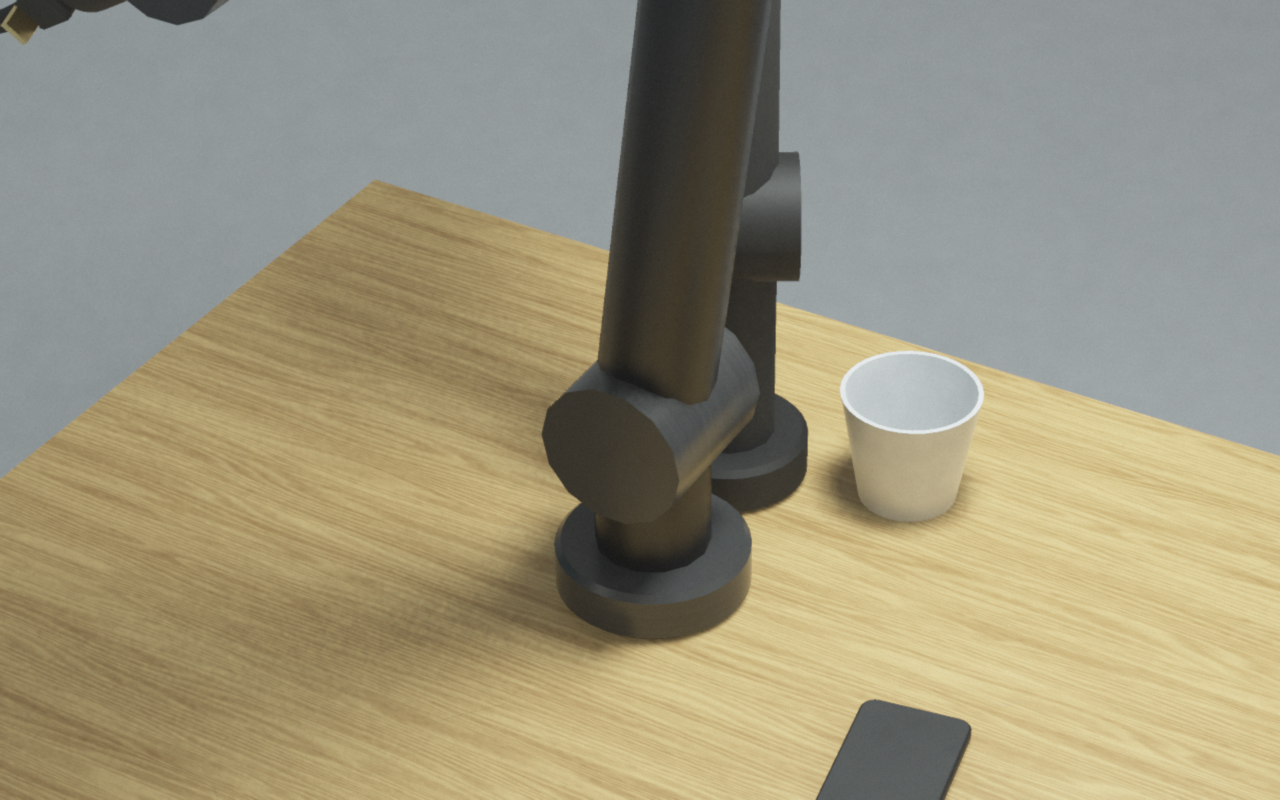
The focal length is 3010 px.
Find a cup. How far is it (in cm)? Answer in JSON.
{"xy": [922, 408], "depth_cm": 198.1}
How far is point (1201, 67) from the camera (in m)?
3.924
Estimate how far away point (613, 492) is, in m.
1.808
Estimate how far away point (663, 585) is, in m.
1.845
